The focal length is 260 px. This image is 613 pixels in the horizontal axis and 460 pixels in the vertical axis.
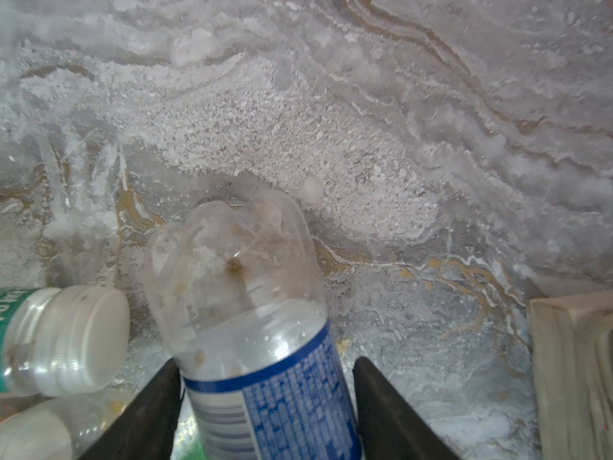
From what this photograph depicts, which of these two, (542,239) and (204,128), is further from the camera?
(542,239)

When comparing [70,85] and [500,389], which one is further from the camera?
[500,389]

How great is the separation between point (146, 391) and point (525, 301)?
0.579 feet

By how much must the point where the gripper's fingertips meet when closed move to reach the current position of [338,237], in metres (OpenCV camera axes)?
(0.029, -0.046, 0.043)

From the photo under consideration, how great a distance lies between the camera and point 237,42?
0.430ft

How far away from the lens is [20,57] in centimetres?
11.5

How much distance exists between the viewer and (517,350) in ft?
0.487

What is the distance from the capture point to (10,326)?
0.080m

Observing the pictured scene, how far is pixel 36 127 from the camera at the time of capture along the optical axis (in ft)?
0.382

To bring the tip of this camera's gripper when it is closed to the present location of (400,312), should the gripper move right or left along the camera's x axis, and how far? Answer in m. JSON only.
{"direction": "right", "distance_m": 0.061}

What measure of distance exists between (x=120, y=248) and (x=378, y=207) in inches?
5.39

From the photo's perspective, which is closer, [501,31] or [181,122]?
[181,122]

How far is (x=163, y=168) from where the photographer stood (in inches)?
4.95

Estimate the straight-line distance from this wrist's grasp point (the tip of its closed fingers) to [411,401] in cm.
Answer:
8.7

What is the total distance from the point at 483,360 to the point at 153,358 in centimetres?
17.0

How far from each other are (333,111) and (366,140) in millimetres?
22

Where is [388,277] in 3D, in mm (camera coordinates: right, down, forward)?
(41, 23, 141)

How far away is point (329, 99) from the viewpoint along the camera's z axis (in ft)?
0.451

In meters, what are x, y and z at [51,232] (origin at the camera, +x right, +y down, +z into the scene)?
(-0.135, 0.002, 0.118)

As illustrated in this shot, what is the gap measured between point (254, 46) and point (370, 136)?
7.5 cm

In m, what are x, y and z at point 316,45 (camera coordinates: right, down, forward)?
(0.004, -0.091, 0.137)

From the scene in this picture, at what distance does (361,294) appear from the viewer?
0.456 ft

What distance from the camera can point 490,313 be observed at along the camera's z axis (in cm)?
14.7

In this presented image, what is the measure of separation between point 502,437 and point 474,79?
0.172 m

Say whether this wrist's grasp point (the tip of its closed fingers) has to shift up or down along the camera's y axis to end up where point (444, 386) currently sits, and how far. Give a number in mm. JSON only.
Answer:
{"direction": "down", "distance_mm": 25}
